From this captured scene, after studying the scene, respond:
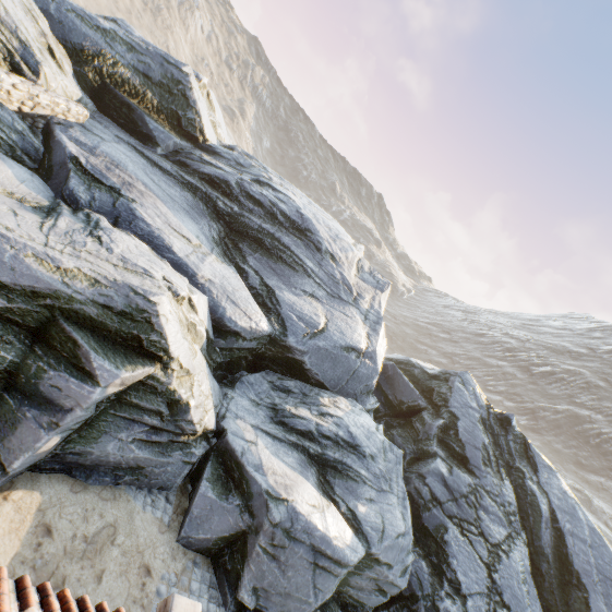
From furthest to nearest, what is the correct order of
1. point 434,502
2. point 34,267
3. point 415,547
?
point 434,502 > point 415,547 > point 34,267

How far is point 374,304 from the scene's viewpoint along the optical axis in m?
16.9

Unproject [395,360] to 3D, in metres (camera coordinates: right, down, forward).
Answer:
(5.67, 3.43, 22.29)

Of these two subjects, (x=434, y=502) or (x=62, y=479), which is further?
(x=434, y=502)

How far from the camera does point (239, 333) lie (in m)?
10.1

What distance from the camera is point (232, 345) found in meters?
10.3

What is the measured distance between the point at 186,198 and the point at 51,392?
972 centimetres

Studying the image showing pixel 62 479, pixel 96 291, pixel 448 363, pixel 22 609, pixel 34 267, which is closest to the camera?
pixel 22 609

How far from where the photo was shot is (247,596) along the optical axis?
7384 millimetres

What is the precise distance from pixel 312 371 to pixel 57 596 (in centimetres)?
947

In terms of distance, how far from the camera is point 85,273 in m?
5.89

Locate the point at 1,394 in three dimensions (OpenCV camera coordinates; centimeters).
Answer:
(-481, 139, 551)

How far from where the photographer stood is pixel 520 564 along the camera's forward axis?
12.1 metres

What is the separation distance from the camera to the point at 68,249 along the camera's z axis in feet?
20.2

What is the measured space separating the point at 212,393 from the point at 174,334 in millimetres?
2646

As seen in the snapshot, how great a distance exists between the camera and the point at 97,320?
19.8ft

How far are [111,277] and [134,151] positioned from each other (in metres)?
9.91

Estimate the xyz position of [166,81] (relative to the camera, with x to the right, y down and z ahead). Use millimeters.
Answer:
(-6350, -10220, 15622)

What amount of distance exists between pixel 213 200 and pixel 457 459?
1473cm

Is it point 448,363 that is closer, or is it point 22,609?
point 22,609

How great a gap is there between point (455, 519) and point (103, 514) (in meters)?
11.1

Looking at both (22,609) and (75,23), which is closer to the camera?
(22,609)

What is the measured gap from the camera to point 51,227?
21.8ft
